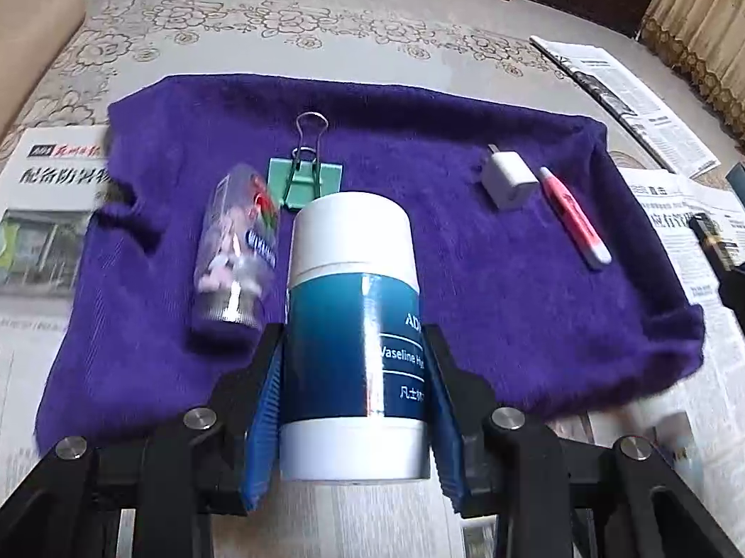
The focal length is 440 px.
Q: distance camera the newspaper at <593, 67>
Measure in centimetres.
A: 51.0
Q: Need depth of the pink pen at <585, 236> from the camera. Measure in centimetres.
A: 26.3
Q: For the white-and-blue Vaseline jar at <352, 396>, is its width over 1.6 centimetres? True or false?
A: true
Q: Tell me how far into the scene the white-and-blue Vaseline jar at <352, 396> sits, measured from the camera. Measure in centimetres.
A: 8.6
